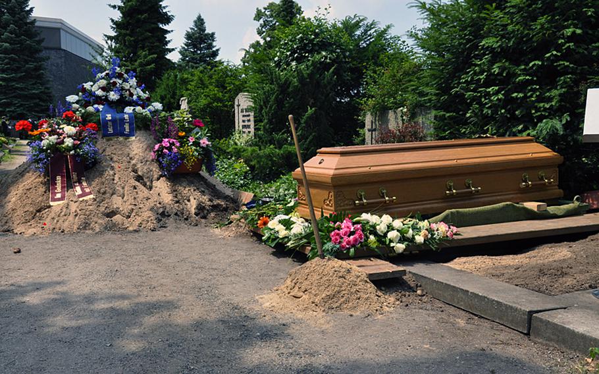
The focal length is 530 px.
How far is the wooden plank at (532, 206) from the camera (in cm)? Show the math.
Endpoints: (520, 203), (547, 205)
Physical size ≈ 29.5 cm
Size in the image = sqrt((547 - 520)^2 + (205 - 203)^2) = 27 px
Depth = focal length * physical size / size in the image = 530 * 29.5 / 27 = 579.1 cm
